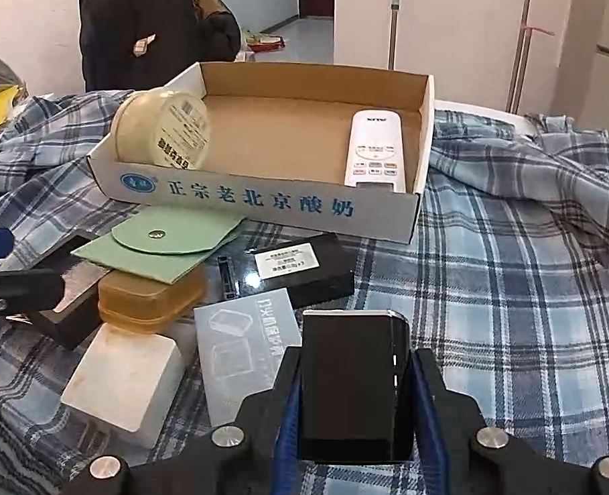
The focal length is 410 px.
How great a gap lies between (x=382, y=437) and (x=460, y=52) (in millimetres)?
1673

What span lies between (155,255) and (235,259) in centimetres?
4.4

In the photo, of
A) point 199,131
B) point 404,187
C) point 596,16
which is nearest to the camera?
point 404,187

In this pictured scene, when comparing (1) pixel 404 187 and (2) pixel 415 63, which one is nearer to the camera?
(1) pixel 404 187

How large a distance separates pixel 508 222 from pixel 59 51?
83.45 inches

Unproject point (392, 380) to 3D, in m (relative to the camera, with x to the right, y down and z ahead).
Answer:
(0.022, 0.034, 0.099)

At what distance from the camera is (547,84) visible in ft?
4.420

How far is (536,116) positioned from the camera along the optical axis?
0.374 metres

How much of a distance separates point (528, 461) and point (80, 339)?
204 millimetres

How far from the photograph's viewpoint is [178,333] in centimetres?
19.9

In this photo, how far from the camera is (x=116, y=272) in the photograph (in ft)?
0.629

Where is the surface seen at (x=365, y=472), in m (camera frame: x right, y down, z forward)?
(0.023, 0.091, 0.148)

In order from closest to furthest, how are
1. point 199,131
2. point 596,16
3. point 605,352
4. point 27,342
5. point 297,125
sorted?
point 605,352 → point 27,342 → point 199,131 → point 297,125 → point 596,16

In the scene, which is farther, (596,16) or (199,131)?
(596,16)

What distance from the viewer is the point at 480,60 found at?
1.410 m

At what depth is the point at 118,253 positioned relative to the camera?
0.676 feet

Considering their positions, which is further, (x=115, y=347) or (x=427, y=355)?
(x=115, y=347)

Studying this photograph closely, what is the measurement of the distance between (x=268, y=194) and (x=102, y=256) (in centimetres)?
10.4

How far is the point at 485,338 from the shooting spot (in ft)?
0.632

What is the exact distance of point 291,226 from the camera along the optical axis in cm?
26.5

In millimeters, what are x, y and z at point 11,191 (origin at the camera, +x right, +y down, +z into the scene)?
(-262, -49, 296)

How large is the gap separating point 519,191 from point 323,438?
23.7 cm

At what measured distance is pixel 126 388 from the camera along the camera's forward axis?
0.159 metres
